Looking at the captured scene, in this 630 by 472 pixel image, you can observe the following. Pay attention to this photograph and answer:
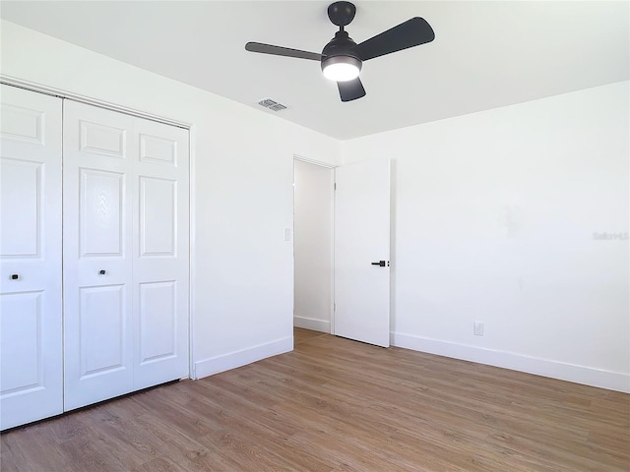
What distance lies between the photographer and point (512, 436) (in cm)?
219

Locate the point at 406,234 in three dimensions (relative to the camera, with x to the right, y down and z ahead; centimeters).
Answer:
(104, -2, 409)

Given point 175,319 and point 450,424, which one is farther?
point 175,319

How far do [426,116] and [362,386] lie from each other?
270cm

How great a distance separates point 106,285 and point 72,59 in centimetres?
156

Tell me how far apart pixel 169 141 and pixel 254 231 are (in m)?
1.11

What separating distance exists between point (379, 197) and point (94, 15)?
2971 mm

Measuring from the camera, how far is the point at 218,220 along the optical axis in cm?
321

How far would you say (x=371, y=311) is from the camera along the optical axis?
4137 mm

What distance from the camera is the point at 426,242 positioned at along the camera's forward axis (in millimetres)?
3934

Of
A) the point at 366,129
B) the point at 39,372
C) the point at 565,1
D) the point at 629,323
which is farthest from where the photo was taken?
the point at 366,129

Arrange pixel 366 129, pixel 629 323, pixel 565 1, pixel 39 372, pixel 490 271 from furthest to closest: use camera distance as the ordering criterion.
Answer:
pixel 366 129 → pixel 490 271 → pixel 629 323 → pixel 39 372 → pixel 565 1

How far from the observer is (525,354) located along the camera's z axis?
329 cm

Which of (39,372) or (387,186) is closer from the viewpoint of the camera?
(39,372)

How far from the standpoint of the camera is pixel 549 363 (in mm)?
3160

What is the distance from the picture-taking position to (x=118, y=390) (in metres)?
2.64

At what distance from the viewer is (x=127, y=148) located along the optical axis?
269 centimetres

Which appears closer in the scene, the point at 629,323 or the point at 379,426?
the point at 379,426

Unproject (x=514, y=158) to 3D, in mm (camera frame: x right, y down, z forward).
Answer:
(1877, -728, 3383)

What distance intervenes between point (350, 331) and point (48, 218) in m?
3.21

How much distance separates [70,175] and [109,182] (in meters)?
0.24

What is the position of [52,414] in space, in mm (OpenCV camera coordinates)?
(-1704, 1161, 2334)

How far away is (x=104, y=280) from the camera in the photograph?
259 centimetres
